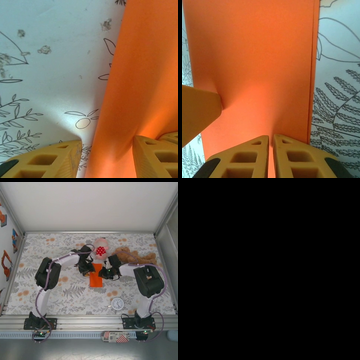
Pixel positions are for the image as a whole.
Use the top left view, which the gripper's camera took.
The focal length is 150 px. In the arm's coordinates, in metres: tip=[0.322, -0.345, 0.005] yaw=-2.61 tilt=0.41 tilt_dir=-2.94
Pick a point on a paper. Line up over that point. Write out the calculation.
Paper: at (159, 74)
Going straight down, the gripper lands at: (105, 143)
Offset right in the image ≈ 0.034 m
Offset up in the image ≈ 0.042 m
Image right, in the arm's axes = (cos(yaw), sin(yaw)) = (cos(-2.61), sin(-2.61)) = (-0.862, -0.507)
Image up, in the arm's axes = (-sin(yaw), cos(yaw)) = (0.507, -0.862)
Move = offset right * image right + offset up * image up = 0.034 * (-0.862, -0.507) + 0.042 * (0.507, -0.862) = (-0.008, -0.053) m
Goal = tip + move = (0.322, -0.345) + (-0.008, -0.053) = (0.314, -0.398) m
Distance to move = sqrt((-0.008)^2 + (-0.053)^2) = 0.054 m
Lined up before moving (within 0.02 m)? 0.054 >= 0.02, so no
